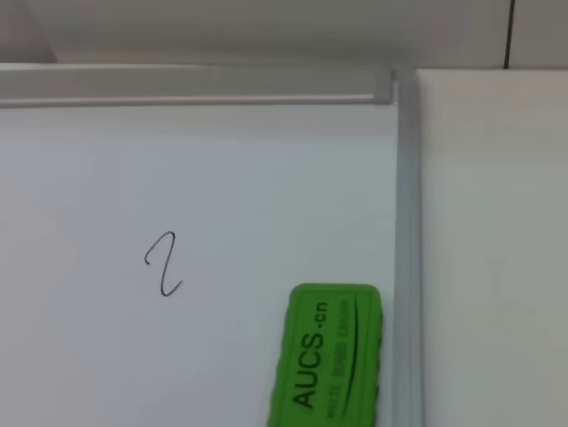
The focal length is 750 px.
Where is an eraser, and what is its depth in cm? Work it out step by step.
Location: (326, 371)
Opposite edges: (277, 366), (378, 374)
Size in pixels = sqrt((378 - 277)^2 + (374 - 366)^2) = 101 px
Real size: about 5.8 cm
Distance = focal length * real size / size in pixels = 750 * 5.8 / 101 = 43.1 cm
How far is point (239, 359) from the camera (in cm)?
46.6
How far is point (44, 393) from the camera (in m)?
0.46
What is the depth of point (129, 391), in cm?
45.4
